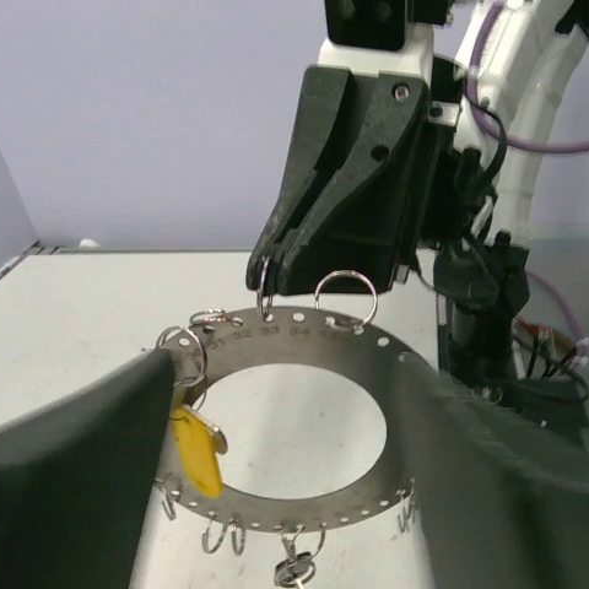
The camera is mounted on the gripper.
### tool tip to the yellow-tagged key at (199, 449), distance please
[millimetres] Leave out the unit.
44

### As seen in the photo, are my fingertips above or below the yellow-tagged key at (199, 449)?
above

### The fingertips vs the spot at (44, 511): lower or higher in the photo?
higher

